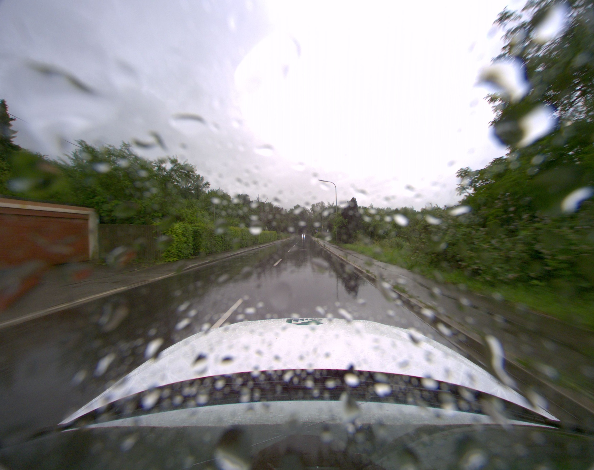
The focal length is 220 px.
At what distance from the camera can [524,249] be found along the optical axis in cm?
603

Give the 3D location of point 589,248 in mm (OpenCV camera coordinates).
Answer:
(5410, 273, 4166)

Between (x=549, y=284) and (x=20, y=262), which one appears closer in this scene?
(x=549, y=284)

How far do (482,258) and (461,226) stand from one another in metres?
1.46

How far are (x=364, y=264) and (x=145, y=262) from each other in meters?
10.1

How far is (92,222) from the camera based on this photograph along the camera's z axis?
11.6 m

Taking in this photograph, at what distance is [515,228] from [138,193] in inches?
714

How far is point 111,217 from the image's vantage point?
39.1 ft

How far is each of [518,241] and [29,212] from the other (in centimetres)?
1702

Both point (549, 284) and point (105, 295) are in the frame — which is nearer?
point (549, 284)

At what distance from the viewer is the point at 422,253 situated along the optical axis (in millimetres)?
8247

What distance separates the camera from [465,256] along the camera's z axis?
682 centimetres

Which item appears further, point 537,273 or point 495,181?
point 495,181

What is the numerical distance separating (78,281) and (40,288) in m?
0.98

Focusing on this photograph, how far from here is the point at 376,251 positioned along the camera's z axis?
15.6 metres

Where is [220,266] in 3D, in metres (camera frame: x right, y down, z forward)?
(-6.69, 2.68, 18.35)

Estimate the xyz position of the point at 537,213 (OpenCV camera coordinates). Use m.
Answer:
(6.69, -0.56, 6.31)

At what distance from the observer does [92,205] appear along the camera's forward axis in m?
12.3

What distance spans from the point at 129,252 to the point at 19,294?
21.1 feet

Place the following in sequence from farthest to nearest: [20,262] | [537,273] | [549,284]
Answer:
[20,262], [537,273], [549,284]

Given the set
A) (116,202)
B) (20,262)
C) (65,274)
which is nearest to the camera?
(65,274)

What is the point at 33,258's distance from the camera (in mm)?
9201

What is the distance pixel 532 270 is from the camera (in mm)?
5527
